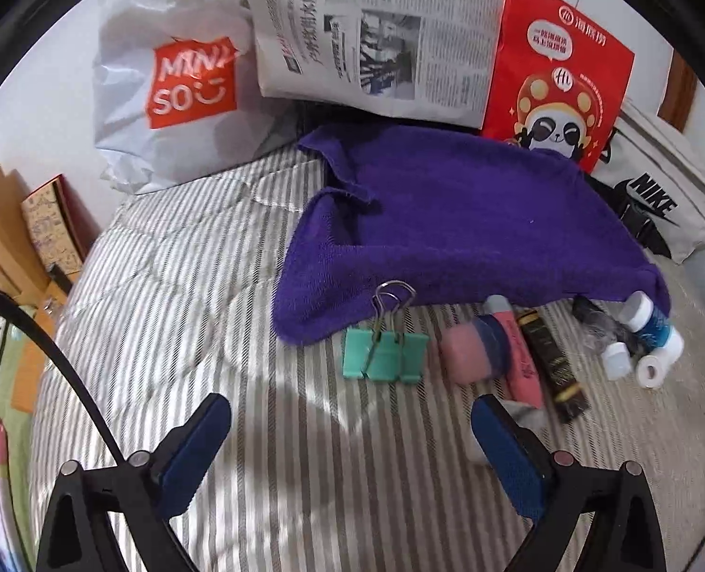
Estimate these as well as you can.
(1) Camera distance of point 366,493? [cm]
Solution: Around 11.0 centimeters
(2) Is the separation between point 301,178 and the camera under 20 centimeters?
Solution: No
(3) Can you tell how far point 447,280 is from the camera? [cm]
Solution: Around 16.3 centimeters
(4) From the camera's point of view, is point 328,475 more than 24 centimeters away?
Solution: No
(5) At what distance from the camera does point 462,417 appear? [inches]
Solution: Around 5.3 inches
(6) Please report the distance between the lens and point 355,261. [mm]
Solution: Around 149 millimeters
